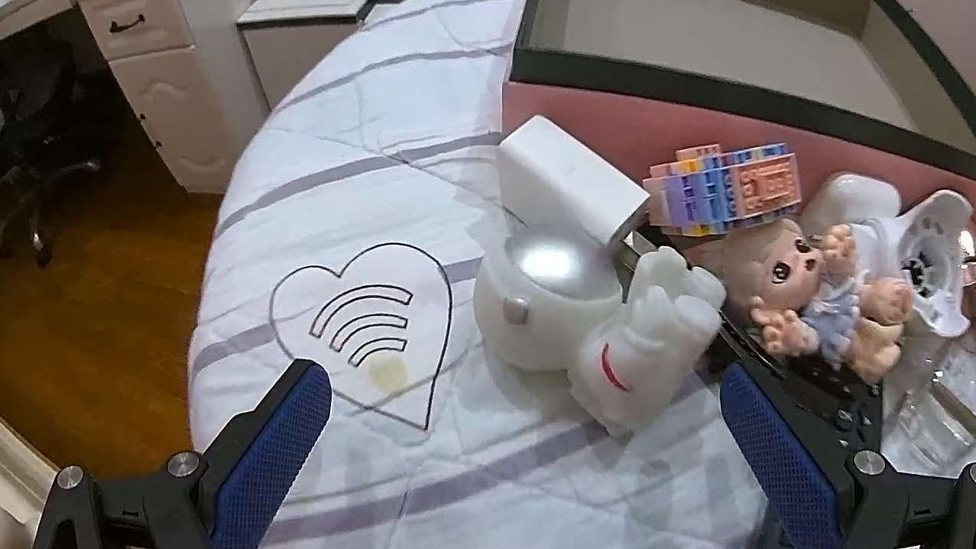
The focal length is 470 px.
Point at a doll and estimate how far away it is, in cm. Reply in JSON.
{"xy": [806, 295], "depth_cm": 13.1}
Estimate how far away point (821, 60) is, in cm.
27.3
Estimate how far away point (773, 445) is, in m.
0.078
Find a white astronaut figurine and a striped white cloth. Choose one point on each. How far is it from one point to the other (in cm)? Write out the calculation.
White astronaut figurine: at (547, 295), depth: about 11.9 cm
Striped white cloth: at (462, 529), depth: about 11.3 cm
Difference across the image: about 7.2 cm
Depth difference = 11.9 - 11.3 = 0.6 cm
Straight-line distance = sqrt(difference across the image^2 + depth difference^2) = sqrt(7.2^2 + 0.6^2) = 7.2 cm
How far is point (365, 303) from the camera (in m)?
0.153
